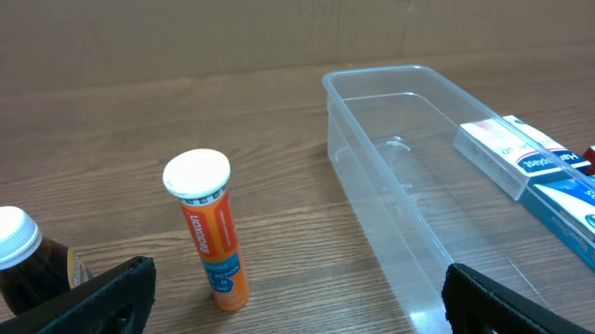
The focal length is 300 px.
Q: Give the horizontal offset in the image from the fingertips to the orange tube.
A: left by 4.8 cm
Q: Horizontally speaking, is the dark bottle right of the tool tip?
A: no
Q: How far is the orange tube beyond where the jaws currently end, along the gripper axis?
A: 6.3 cm
Q: how far till the fingertips are even with the dark bottle
A: 5.2 cm
